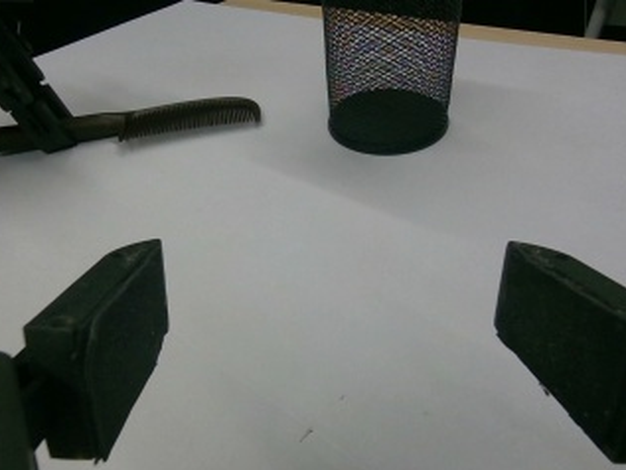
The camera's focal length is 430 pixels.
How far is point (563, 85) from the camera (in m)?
0.316
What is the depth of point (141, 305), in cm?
8.0
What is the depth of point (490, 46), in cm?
38.2
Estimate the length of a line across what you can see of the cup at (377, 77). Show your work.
Real span ≈ 7.3 cm
Endpoints: (328, 77), (451, 77)
Span in pixels = 451 - 328 = 123 px
